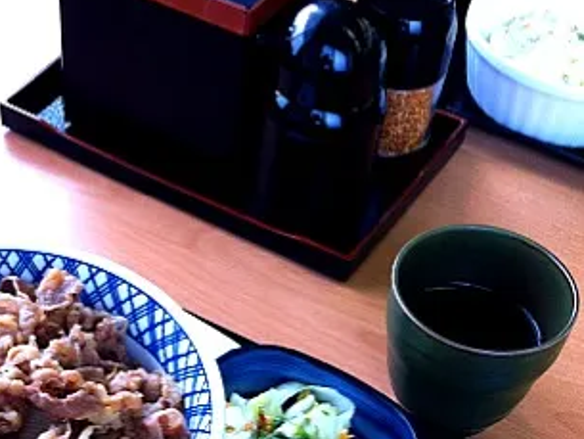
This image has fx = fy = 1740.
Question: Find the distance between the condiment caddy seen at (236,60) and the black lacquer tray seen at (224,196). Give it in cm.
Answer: Somewhere around 6.7 centimetres.

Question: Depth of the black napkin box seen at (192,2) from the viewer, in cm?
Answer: 71.3 centimetres or so.

